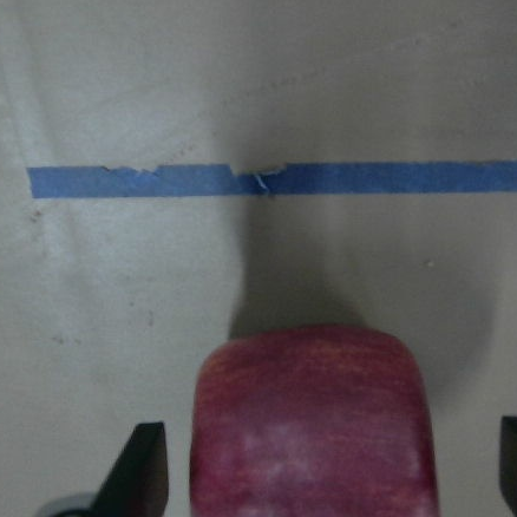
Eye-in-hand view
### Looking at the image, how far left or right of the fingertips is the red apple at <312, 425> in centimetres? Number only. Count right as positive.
-0.6

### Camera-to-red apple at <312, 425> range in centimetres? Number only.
13.8

